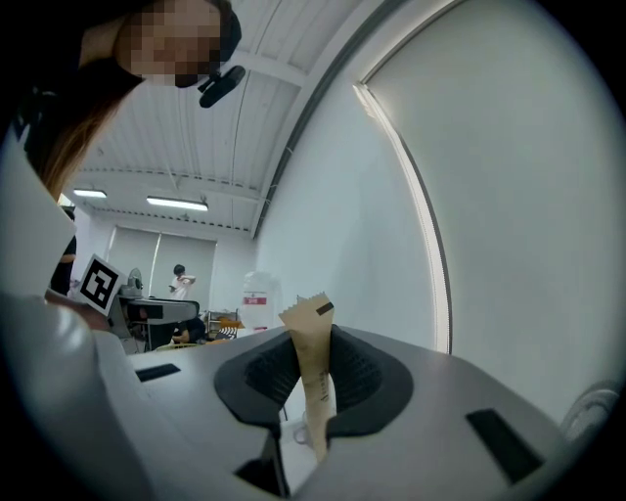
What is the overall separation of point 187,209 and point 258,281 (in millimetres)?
3694

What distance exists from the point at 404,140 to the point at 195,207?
11.077 ft

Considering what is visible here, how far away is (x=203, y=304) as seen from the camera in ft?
12.027

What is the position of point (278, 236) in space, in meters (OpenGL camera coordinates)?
(-0.386, 0.168, -1.545)

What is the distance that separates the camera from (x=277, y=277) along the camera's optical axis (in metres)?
1.329

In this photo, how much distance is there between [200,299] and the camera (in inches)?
143.41

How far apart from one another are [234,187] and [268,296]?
2.312 meters

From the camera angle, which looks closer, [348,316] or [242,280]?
[348,316]

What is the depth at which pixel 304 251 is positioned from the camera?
32.01 inches

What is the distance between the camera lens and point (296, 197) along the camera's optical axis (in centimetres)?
114.6

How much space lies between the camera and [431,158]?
413 millimetres

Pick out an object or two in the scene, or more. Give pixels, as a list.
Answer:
- toothbrush (316, 337)

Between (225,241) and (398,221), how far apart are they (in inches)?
192.55

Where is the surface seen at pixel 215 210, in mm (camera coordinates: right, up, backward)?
(-2523, 1054, -3299)

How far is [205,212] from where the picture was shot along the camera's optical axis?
11.001ft

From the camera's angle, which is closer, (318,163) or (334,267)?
(334,267)

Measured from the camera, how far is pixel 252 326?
3.848ft

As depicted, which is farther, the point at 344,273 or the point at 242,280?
the point at 242,280
